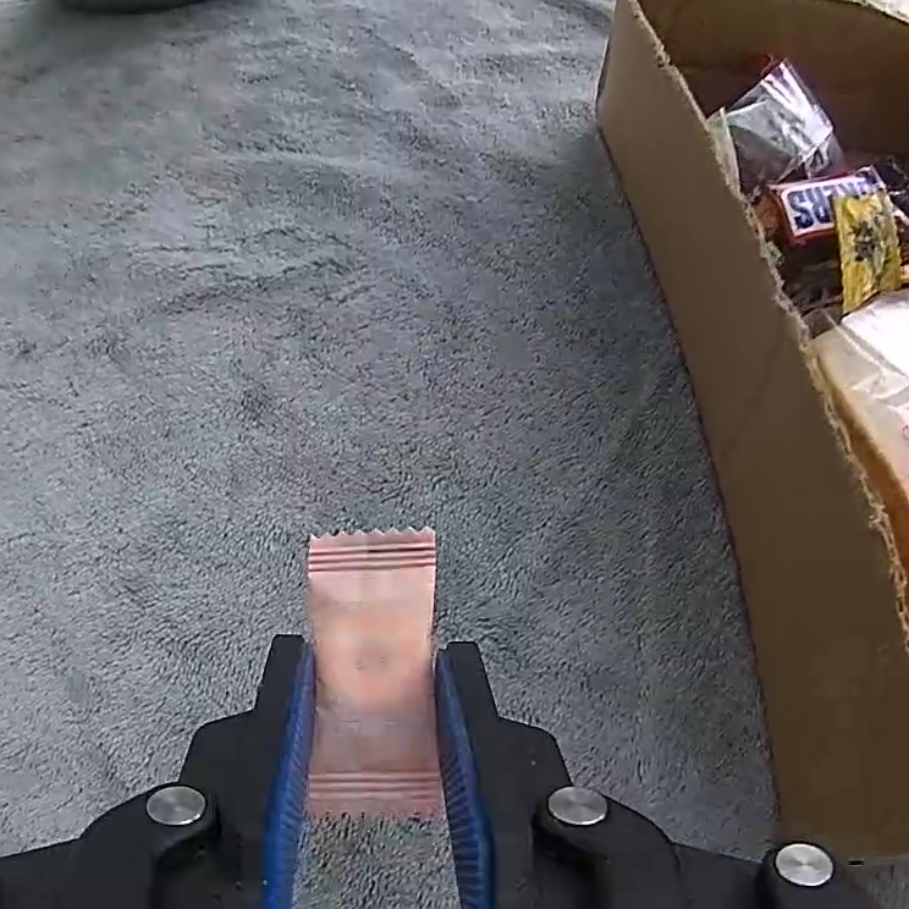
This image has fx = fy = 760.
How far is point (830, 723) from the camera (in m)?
0.12
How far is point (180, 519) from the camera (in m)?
0.18
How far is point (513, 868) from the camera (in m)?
0.07
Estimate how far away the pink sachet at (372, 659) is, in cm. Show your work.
Real size ≈ 4.9 cm
Edge pixels: (372, 532), (374, 814)
Apparent size = sqrt((374 - 372)^2 + (814 - 532)^2) = 282 px
Depth = focal length * real size / apparent size = 760 * 4.9 / 282 = 13.2 cm
